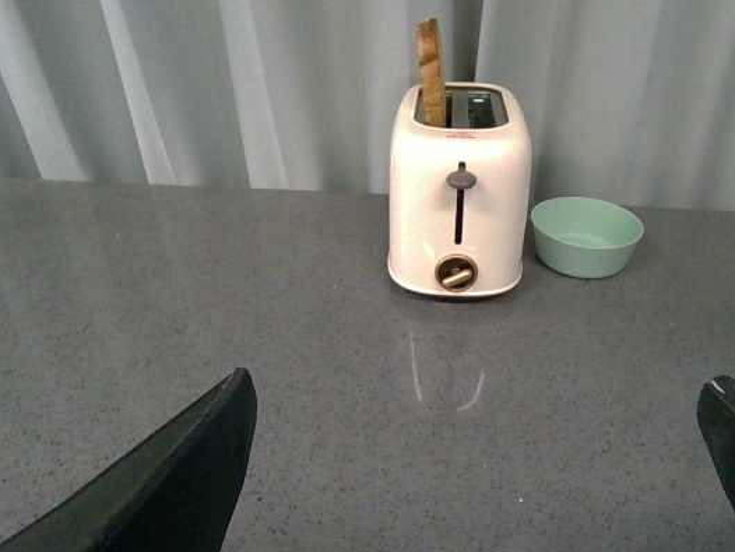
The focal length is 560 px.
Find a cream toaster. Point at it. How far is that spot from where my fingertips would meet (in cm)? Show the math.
Where the fingertips would meet: at (471, 391), depth: about 10.2 cm
Cream toaster: at (459, 176), depth: about 46.4 cm
Forward = object depth - fingertip depth = 46.4 - 10.2 = 36.2 cm
Right of the fingertips: about 2.1 cm
Down from the fingertips: about -10.2 cm
Distance = sqrt(forward^2 + right^2 + down^2) = sqrt(36.2^2 + 2.1^2 + (-10.2)^2) = 37.7 cm
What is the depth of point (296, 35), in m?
0.672
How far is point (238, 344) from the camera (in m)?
0.498
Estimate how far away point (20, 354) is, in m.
0.484
